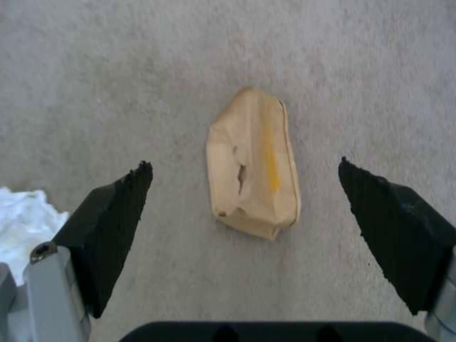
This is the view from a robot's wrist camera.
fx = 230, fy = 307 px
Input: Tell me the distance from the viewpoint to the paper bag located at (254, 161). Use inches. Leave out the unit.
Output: 12.0
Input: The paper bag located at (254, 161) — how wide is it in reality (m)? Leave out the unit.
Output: 0.126
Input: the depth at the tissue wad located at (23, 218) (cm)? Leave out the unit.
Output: 29.5
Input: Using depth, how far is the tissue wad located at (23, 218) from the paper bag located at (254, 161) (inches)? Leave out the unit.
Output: 11.9
